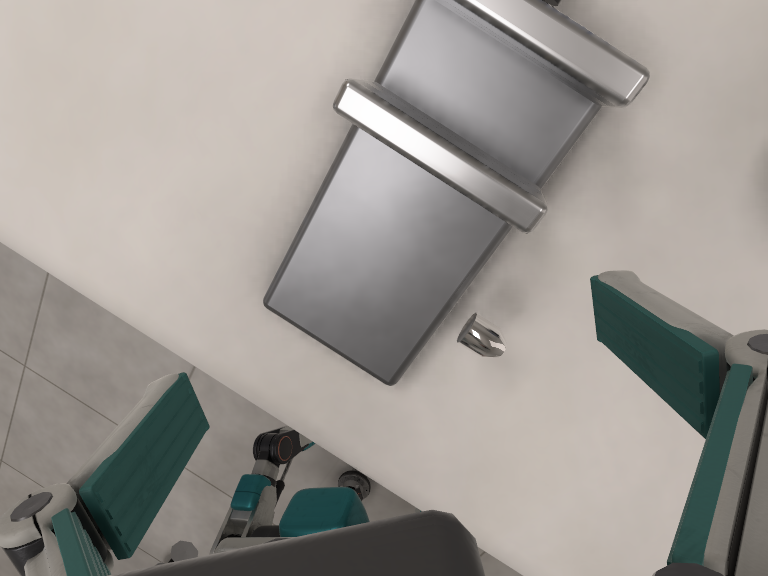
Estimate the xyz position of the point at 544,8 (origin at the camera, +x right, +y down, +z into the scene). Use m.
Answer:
(0.074, -0.129, 0.220)

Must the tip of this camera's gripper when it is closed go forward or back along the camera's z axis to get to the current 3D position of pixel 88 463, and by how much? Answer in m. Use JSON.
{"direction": "back", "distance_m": 0.043}

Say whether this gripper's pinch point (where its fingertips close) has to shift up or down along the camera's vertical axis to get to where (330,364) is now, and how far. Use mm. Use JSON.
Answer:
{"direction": "down", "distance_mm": 43}

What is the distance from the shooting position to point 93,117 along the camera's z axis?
38.3cm

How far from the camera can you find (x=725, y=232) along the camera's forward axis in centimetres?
31.0

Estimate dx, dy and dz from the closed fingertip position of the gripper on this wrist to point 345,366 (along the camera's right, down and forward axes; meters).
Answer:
(-0.035, 0.044, 0.243)

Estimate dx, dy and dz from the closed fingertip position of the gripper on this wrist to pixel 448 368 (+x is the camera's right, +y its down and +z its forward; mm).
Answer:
(51, 42, 221)

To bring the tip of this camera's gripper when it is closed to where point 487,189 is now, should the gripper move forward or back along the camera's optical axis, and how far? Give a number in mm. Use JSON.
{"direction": "forward", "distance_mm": 83}

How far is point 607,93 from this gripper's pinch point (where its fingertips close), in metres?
0.165

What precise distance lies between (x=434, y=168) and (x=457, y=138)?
0.124ft

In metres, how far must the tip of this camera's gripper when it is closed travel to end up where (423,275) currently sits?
0.178

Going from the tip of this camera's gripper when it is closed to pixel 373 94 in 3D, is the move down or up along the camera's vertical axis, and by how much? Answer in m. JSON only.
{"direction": "up", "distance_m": 0.126}

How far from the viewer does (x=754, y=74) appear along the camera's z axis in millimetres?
277

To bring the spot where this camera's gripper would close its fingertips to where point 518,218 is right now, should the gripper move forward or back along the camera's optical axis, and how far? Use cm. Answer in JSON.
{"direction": "forward", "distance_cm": 8.5}

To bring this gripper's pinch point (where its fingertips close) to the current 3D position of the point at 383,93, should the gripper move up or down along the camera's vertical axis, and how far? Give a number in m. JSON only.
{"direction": "up", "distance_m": 0.134}

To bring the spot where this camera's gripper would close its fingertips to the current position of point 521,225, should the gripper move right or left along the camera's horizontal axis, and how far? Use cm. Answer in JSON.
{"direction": "right", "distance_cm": 7.2}

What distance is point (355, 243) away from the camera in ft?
1.139

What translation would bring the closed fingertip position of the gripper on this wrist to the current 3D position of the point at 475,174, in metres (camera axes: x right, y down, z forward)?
(0.046, -0.084, 0.082)

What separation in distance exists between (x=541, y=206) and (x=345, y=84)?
0.399 ft

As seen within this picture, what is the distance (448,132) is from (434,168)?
0.128 feet
